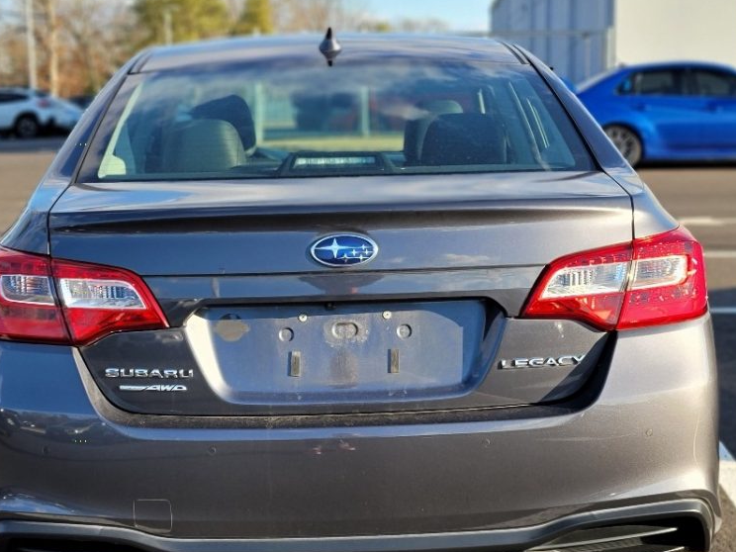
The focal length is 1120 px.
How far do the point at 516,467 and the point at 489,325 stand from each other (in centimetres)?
33

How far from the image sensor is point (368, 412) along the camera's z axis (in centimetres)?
256

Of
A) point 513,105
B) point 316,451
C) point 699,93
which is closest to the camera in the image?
point 316,451

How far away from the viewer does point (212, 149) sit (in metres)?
3.28

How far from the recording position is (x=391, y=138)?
23.3 meters

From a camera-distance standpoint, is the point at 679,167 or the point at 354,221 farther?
the point at 679,167

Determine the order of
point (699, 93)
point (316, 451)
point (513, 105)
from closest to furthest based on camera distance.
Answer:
point (316, 451) < point (513, 105) < point (699, 93)

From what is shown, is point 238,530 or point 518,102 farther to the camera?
point 518,102

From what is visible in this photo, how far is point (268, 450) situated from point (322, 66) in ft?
5.47

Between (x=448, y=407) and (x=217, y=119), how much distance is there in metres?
1.35

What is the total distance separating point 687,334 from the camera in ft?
8.95

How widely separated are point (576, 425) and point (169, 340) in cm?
96

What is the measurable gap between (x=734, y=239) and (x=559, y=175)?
784cm

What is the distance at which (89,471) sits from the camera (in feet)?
8.37

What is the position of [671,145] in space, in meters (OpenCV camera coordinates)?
(4.71, -2.02, 17.57)

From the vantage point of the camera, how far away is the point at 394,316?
259cm

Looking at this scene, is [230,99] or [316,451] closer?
[316,451]

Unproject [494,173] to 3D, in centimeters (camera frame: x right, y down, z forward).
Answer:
(33, -27, 297)

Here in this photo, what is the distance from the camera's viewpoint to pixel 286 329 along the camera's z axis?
8.45 feet

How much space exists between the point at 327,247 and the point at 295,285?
11cm

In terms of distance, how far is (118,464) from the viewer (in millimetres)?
2540

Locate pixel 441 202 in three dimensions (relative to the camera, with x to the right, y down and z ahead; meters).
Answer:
(0.17, -0.17, 2.66)

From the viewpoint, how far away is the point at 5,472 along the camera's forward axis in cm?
262
